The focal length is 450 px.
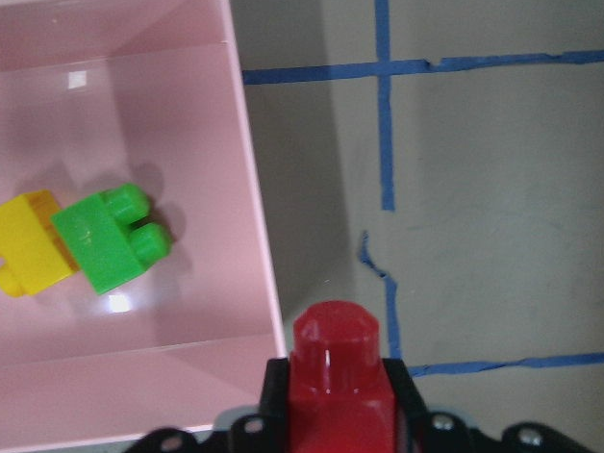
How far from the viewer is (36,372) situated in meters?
0.347

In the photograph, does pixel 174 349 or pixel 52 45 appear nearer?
pixel 52 45

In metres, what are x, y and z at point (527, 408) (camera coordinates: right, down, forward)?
(0.188, 0.152, 0.372)

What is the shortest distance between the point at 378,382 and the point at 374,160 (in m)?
0.223

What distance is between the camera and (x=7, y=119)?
1.048ft

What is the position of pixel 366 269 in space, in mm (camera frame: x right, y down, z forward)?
(51, 34, 348)

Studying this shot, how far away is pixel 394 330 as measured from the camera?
1.174 feet

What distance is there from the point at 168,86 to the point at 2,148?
0.130 meters

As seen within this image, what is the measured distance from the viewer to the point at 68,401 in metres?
0.301

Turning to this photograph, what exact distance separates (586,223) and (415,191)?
137mm

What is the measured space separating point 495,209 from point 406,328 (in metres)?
0.116

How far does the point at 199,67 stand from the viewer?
317 mm

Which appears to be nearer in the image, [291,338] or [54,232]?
[54,232]

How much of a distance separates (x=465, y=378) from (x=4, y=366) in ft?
1.214

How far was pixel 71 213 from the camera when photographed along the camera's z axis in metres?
0.301

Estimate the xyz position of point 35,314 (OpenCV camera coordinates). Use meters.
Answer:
(-0.207, 0.069, 0.346)

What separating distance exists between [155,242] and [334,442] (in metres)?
0.221

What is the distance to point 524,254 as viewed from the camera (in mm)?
349

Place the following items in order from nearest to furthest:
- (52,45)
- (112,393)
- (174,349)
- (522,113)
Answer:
(52,45) → (112,393) → (522,113) → (174,349)

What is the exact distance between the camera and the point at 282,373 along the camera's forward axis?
14.4cm

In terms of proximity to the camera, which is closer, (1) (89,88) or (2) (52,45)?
(2) (52,45)

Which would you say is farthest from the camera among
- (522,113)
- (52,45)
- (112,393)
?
(522,113)

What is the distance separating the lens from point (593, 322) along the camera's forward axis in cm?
36.1
